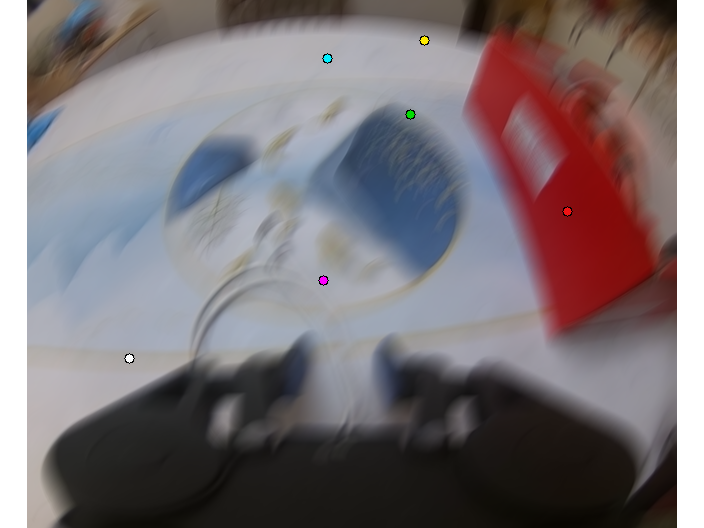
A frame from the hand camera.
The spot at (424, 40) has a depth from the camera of 39 centimetres.
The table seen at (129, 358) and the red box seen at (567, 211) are 29 centimetres apart.
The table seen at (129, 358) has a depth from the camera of 15 centimetres.
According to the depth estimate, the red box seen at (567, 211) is 15 centimetres from the camera.
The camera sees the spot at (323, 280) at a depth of 18 centimetres.
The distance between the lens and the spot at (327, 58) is 33 centimetres.
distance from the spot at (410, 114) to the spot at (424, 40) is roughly 29 centimetres
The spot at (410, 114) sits 27 centimetres from the camera.
